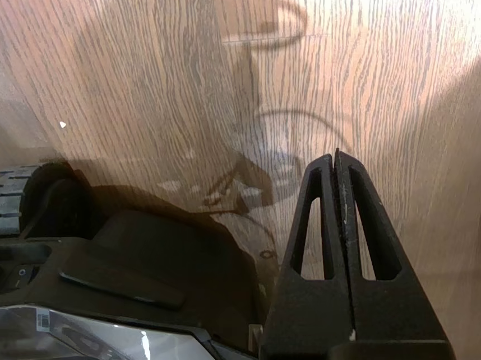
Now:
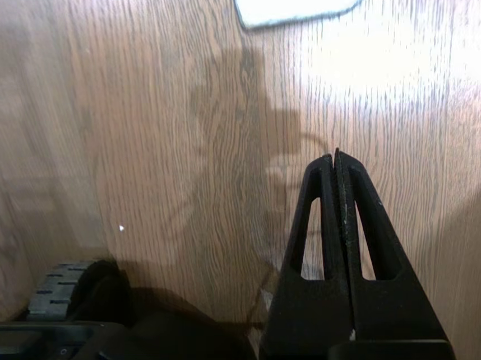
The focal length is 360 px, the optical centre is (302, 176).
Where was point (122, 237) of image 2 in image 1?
[66, 134]
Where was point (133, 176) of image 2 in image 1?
[59, 61]
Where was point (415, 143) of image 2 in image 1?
[407, 5]
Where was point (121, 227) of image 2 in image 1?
[62, 123]
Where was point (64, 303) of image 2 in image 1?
[13, 216]
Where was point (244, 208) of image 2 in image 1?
[204, 94]
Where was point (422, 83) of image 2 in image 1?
out of view
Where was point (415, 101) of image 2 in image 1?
out of view
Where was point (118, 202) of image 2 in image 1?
[49, 95]
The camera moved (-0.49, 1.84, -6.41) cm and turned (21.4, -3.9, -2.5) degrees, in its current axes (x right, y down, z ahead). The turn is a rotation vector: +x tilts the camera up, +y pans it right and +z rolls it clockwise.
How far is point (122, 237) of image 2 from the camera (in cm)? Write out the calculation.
In image 1: (66, 134)
Lens distortion: small
Corrected for the turn = (66, 134) rotated by (-21.4, 3.9, 2.5) degrees = (94, 260)
Parallax in x = 94 - 122 = -28 px
Pixels from centre = 94 - 302 = -208 px
Depth = (focal length * move right - pixels from centre * move ahead) / parallax = (360 * (-0.49) - (-208) * (-6.41)) / (-28) = (-176.4 - 1333.28) / (-28) = -1509.68 / (-28) = 53.9 cm
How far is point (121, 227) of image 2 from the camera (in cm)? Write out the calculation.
In image 1: (62, 123)
Lens distortion: small
Corrected for the turn = (62, 123) rotated by (-21.4, 3.9, 2.5) degrees = (93, 249)
Parallax in x = 93 - 121 = -28 px
Pixels from centre = 93 - 302 = -209 px
Depth = (focal length * move right - pixels from centre * move ahead) / parallax = (360 * (-0.49) - (-209) * (-6.41)) / (-28) = (-176.4 - 1339.69) / (-28) = -1516.09 / (-28) = 54.1 cm
